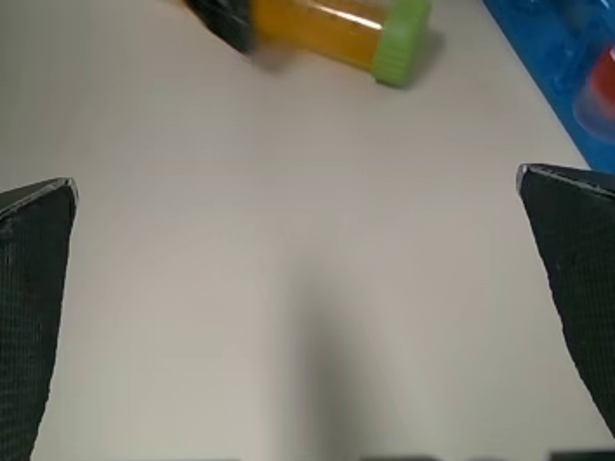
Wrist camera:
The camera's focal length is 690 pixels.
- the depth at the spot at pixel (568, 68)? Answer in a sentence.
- Its depth is about 0.264 m.
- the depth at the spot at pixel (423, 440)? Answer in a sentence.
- Its depth is about 0.187 m.
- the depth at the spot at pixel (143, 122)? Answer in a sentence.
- Its depth is about 0.236 m.
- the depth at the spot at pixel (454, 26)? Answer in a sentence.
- Its depth is about 0.293 m.
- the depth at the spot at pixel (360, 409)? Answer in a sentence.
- Its depth is about 0.190 m.
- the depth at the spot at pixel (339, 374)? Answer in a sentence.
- Its depth is about 0.194 m.
